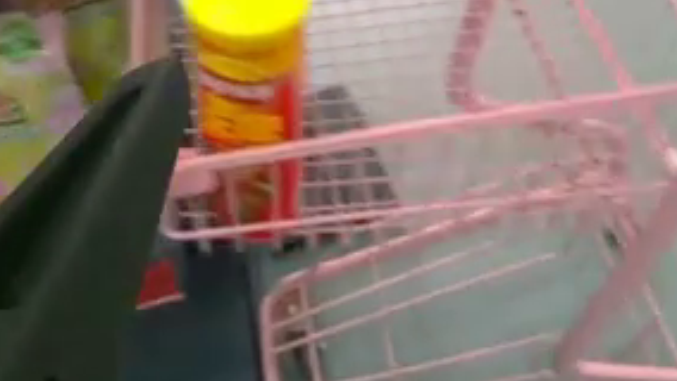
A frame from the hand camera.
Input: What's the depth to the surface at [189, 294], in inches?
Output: Its depth is about 44.8 inches.
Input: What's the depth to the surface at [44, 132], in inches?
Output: Its depth is about 26.5 inches.
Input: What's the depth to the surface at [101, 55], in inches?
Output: Its depth is about 30.0 inches.
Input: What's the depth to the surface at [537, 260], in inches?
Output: Its depth is about 47.1 inches.
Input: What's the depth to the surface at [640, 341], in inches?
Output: Its depth is about 43.4 inches.
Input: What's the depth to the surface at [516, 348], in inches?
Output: Its depth is about 44.4 inches.
